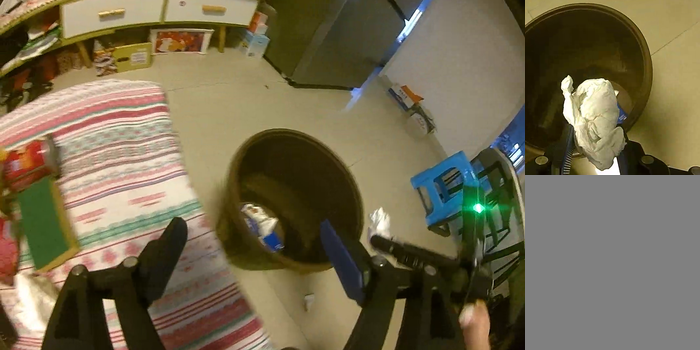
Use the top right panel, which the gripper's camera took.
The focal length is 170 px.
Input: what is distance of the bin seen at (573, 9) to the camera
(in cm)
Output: 27.6
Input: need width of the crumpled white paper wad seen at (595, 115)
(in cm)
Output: 3.3
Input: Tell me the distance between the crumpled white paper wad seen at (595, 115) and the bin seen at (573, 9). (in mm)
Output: 231
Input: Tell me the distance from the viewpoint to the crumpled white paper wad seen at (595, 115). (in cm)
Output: 11.0
